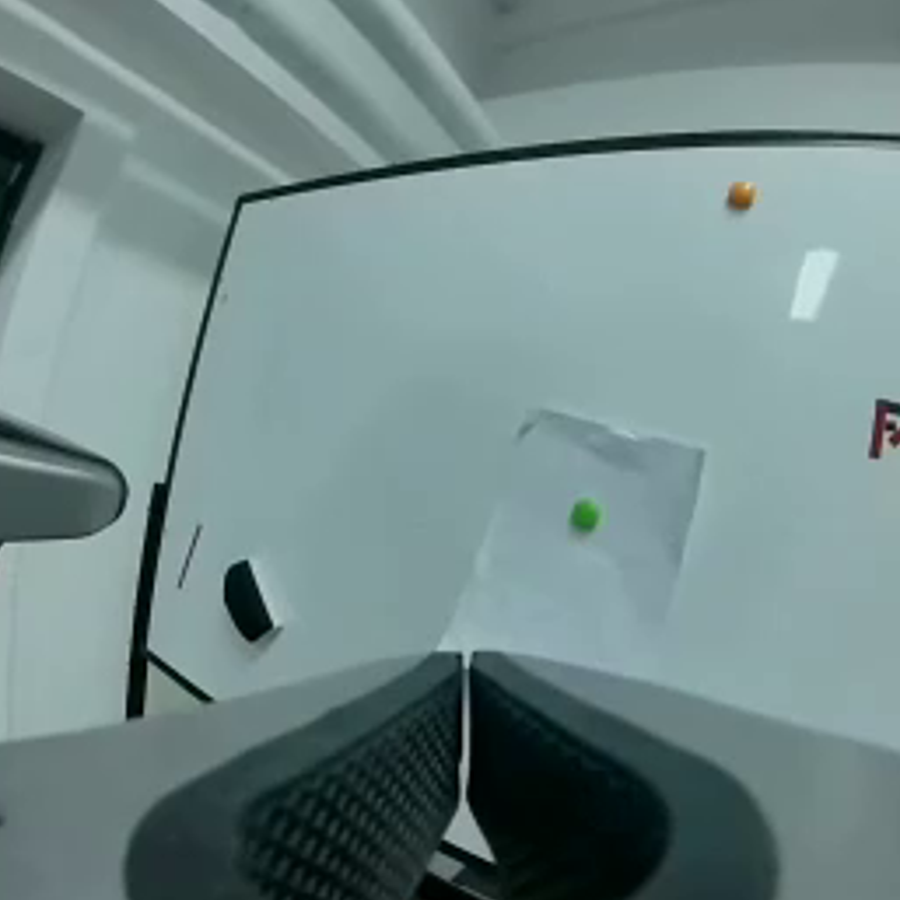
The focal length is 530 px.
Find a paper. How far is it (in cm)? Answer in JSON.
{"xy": [551, 593], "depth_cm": 53.8}
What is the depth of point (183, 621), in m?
0.799
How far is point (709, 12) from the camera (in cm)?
150.3
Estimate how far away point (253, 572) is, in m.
0.718
